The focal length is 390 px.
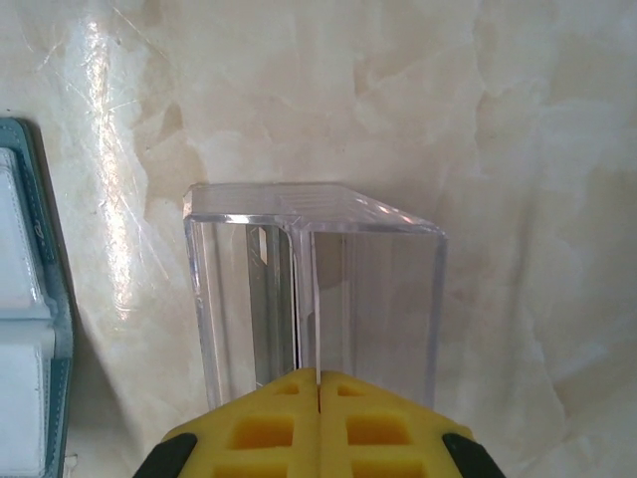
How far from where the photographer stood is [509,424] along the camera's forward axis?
0.174 metres

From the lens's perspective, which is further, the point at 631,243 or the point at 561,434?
the point at 561,434

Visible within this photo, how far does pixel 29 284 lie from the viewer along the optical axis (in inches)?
6.10

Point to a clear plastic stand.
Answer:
(311, 204)

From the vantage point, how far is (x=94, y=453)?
0.191m

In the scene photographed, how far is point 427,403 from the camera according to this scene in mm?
173

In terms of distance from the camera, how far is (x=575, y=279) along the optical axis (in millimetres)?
153

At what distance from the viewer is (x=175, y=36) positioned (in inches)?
5.37

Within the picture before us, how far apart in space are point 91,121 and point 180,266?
0.210ft

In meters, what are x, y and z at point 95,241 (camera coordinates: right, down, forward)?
(-0.092, -0.001, 0.160)

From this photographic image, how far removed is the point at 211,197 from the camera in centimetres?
13.9

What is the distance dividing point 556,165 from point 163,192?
0.486 feet

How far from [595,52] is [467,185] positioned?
59 mm

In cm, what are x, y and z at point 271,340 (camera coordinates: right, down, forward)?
(-2.0, 4.1, 16.8)

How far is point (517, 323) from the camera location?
16.0 centimetres

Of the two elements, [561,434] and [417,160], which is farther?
[561,434]

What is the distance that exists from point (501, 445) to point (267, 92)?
182 mm

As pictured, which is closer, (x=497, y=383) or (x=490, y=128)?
(x=490, y=128)
